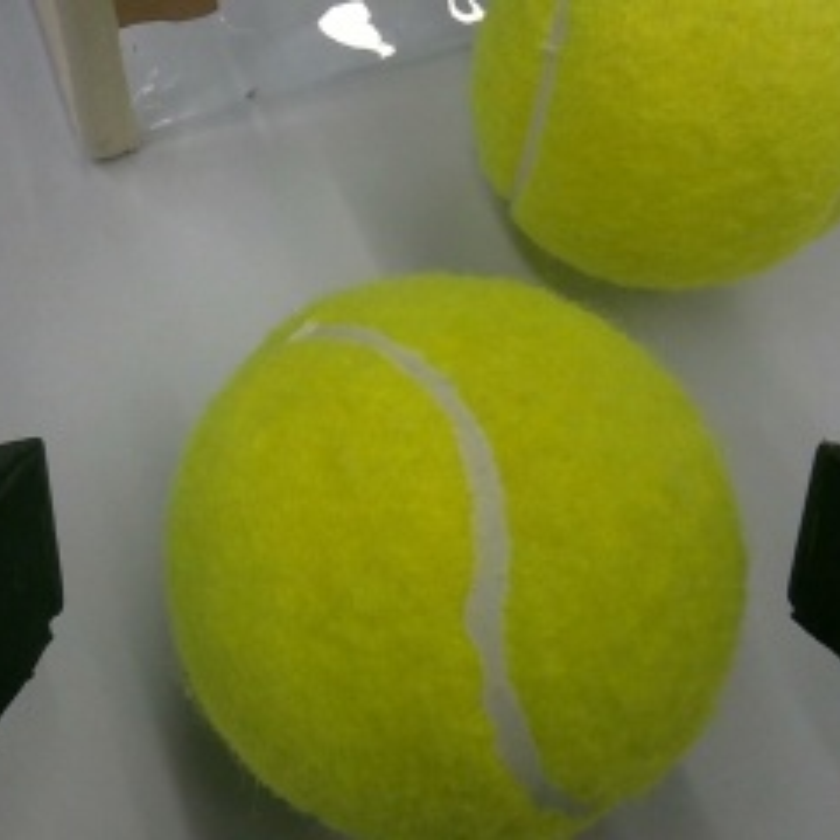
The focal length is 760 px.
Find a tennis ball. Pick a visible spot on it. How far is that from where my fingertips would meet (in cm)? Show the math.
Where the fingertips would meet: pixel (419, 463), depth ~ 11.2 cm
Tennis ball: pixel (460, 565), depth ~ 6.4 cm
Ahead = object depth - fingertip depth = 6.4 - 11.2 = -4.8 cm
Right of the fingertips ~ 0.0 cm
Down from the fingertips ~ 0.6 cm
Straight-line distance = sqrt(ahead**2 + right**2 + down**2) = sqrt((-4.8)**2 + 0.0**2 + 0.6**2) = 4.8 cm
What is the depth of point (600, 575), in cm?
6.5
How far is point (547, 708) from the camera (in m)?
0.064
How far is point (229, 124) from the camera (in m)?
0.157
